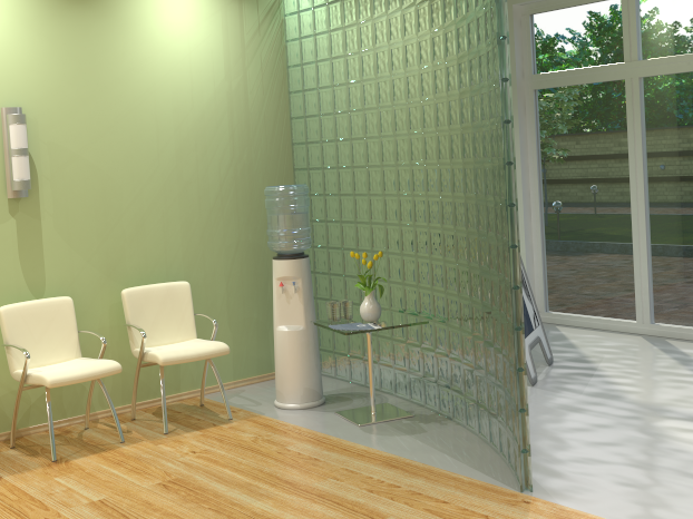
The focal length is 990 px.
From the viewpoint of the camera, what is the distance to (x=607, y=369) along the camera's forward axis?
24.0ft

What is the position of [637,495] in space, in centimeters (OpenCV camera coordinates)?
(138, 111, 472)

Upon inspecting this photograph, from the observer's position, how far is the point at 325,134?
732cm

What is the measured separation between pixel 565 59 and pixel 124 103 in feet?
13.5

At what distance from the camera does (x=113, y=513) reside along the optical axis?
4955 mm

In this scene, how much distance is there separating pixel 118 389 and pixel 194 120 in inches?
77.7

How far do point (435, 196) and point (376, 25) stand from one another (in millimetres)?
1346

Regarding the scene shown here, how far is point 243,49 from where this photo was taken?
7401mm

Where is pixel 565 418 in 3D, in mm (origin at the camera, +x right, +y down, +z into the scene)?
(1344, 971, 6095)

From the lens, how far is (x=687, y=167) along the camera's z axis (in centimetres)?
796

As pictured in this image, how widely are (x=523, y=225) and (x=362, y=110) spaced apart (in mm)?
2947

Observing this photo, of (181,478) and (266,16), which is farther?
(266,16)

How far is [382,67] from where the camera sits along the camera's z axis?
6596mm

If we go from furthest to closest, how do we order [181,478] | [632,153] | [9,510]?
[632,153]
[181,478]
[9,510]

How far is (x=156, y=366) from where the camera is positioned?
23.3 ft

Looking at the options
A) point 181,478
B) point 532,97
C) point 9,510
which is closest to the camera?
point 9,510

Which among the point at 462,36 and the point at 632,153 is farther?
the point at 632,153

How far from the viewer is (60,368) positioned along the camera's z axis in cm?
613

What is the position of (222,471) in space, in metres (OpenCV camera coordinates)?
(-0.68, 1.16, 5.50)

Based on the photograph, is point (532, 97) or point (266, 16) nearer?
point (266, 16)

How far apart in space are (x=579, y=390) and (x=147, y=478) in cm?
297

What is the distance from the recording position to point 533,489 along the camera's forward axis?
4.89 m

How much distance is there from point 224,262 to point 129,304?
93 centimetres
